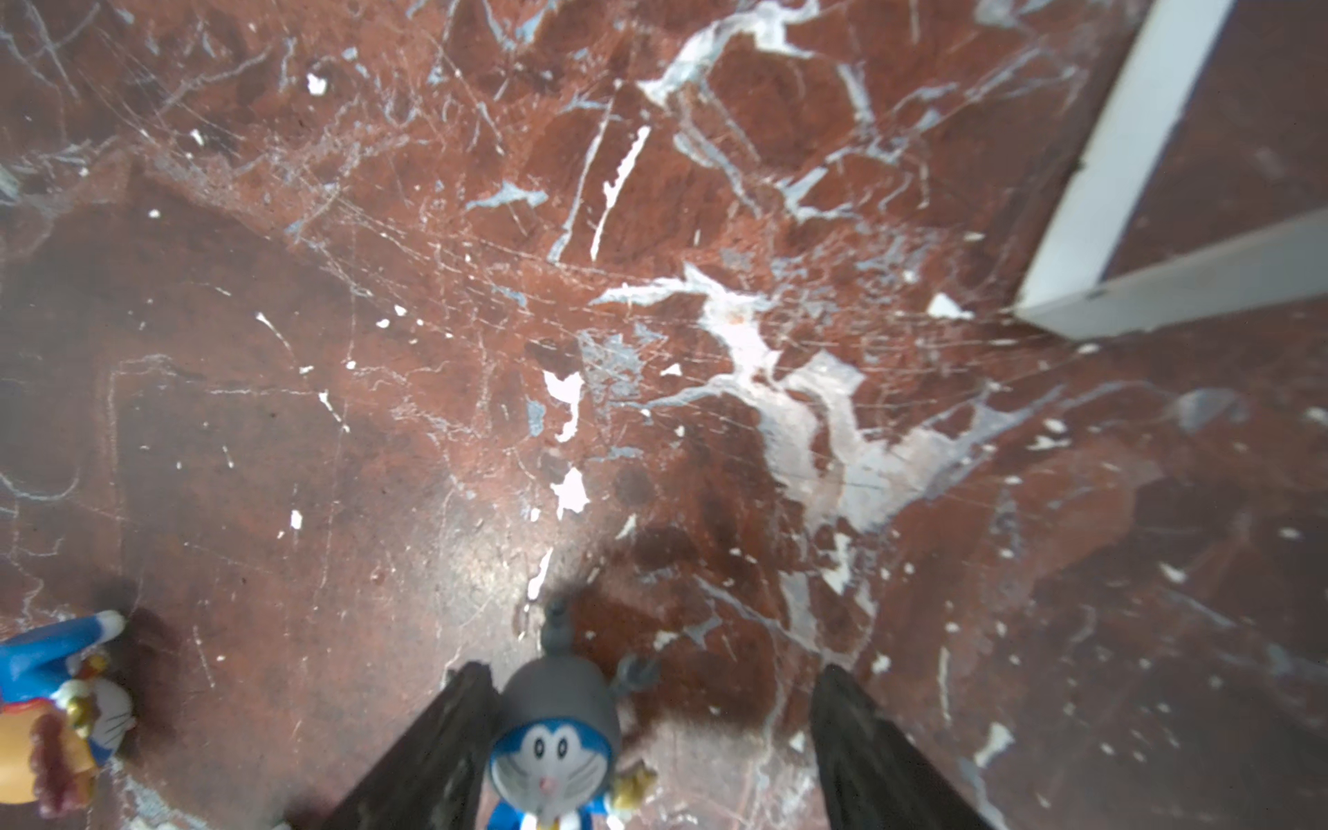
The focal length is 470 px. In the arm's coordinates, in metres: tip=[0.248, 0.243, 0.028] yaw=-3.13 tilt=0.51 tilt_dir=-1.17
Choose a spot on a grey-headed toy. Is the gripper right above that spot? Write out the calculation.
Grey-headed toy: at (557, 707)
Spot straight below the gripper: (659, 636)
Offset right in the image ≈ -0.017 m
Offset up in the image ≈ -0.006 m
Image right, in the arm's axes = (cos(yaw), sin(yaw)) = (cos(-3.13), sin(-3.13)) = (-1.000, -0.012)
Image up, in the arm's axes = (-sin(yaw), cos(yaw)) = (0.012, -1.000)
Move = offset right · image right + offset up · image up = -0.017 · (-1.000, -0.012) + (-0.006) · (0.012, -1.000) = (0.017, 0.006) m
Target = tip + move = (0.248, 0.243) + (0.017, 0.006) = (0.265, 0.249) m
Length of the move = √(0.017² + 0.006²) = 0.018 m
Lined up (within 0.02 m)? 0.018 < 0.02, so yes
